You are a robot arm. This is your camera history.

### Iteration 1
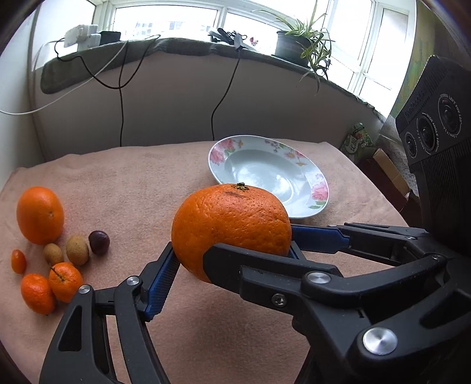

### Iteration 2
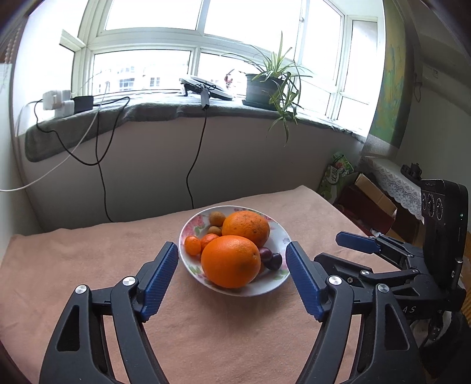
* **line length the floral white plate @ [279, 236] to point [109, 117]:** 42cm
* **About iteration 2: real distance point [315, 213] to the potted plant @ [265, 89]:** 40cm
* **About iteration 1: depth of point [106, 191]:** 19cm
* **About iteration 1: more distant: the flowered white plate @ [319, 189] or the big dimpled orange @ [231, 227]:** The flowered white plate
